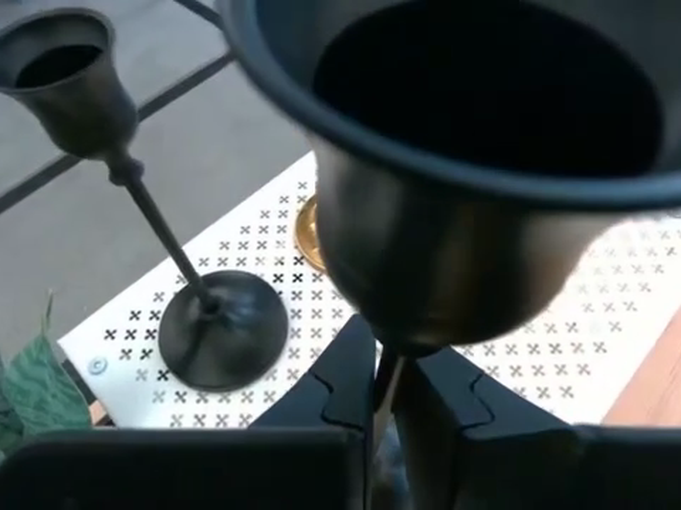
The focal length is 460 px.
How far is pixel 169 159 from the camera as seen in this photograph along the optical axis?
1684 millimetres

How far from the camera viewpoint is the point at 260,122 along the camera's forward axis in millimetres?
1770

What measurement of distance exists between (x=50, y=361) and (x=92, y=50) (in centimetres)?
12.9

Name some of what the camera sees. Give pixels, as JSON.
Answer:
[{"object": "slim black stemmed holder", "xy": [494, 156]}]

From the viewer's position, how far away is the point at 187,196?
158.7 cm

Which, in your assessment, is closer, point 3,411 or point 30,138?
point 3,411

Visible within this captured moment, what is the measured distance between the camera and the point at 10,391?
20.2cm

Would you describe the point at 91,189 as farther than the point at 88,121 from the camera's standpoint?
Yes

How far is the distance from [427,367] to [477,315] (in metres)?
0.018

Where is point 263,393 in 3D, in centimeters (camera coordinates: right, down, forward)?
(-4.0, 7.2, 23.8)

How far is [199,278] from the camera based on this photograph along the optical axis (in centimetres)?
22.3

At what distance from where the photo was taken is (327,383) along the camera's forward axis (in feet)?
0.230

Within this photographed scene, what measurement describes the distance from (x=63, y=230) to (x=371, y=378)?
5.741 ft

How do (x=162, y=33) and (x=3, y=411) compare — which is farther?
(x=162, y=33)

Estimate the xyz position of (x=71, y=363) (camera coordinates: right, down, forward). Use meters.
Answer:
(-0.149, 0.060, 0.252)

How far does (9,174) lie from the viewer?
168.8 cm

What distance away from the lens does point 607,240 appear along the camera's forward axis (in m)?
0.275
